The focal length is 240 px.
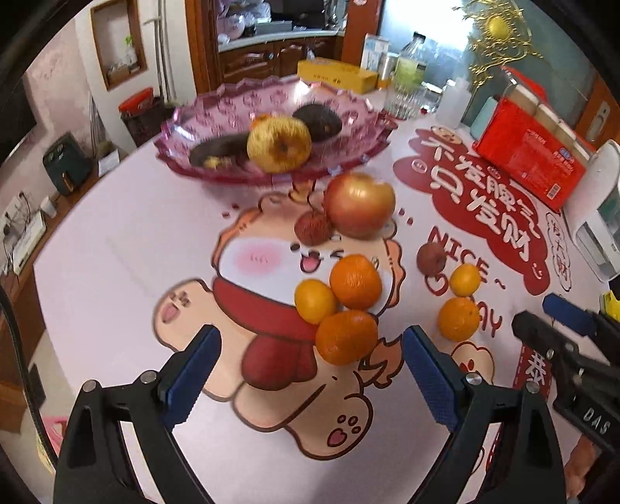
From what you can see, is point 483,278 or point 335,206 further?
point 483,278

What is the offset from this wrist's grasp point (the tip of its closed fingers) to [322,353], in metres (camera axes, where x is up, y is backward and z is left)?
(-0.027, -0.025, -0.010)

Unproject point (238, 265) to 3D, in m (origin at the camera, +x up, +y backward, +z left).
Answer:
(-0.002, -0.211, 0.064)

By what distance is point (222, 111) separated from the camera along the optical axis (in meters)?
0.28

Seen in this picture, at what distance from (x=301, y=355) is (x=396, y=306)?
3.70 inches

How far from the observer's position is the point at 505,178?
34.6cm

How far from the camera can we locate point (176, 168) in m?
0.17

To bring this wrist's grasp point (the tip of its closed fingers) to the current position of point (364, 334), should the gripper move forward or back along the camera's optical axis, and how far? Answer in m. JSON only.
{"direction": "forward", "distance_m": 0.020}

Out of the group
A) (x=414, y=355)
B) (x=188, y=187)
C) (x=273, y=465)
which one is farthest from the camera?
(x=188, y=187)

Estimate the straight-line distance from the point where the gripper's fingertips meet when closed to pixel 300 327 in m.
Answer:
0.06

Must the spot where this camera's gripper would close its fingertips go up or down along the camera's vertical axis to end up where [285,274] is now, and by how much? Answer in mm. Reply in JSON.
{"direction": "up", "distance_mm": 25}

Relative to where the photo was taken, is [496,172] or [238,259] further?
[496,172]

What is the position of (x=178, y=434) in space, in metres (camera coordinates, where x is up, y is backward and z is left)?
(-0.138, -0.133, 0.104)

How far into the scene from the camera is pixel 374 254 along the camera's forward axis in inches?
8.94

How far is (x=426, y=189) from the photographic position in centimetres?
28.5

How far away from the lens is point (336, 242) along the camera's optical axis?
230 mm

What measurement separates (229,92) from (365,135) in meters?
0.22

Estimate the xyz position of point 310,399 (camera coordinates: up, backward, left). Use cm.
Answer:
(-10.4, -16.0, -0.1)

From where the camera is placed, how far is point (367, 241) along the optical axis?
23.3 cm

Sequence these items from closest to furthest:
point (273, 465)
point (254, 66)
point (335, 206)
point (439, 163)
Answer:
point (273, 465) < point (335, 206) < point (439, 163) < point (254, 66)

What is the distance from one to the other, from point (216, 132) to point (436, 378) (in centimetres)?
35.4

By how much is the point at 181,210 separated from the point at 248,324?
154mm

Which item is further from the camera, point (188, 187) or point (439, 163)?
point (439, 163)

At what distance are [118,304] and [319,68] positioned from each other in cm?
60.1

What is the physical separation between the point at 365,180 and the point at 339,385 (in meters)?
0.17

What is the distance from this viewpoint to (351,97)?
28.0 cm

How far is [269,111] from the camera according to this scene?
12.31 inches
